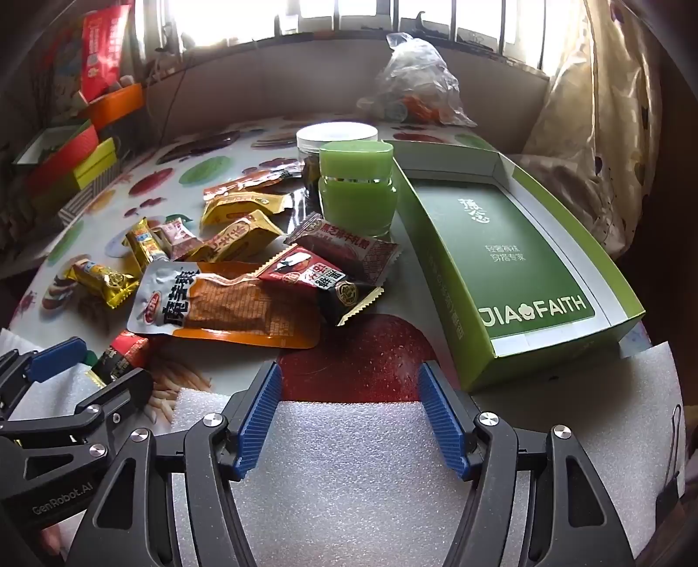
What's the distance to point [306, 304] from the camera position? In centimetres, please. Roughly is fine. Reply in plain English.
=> The distance from the camera to point [306, 304] is 15 centimetres.
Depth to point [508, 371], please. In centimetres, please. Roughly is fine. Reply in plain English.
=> From the lens, point [508, 371] is about 10 centimetres away.
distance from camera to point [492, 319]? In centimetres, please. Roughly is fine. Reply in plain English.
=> From the viewpoint of this photo, point [492, 319] is 14 centimetres away.
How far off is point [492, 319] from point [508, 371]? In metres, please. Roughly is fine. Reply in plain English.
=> The Euclidean distance from point [508, 371] to point [492, 319] measures 0.04 metres.
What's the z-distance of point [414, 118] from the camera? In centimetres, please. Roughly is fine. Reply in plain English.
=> The z-distance from the camera to point [414, 118] is 44 centimetres.
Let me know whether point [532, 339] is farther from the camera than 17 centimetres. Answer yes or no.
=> no
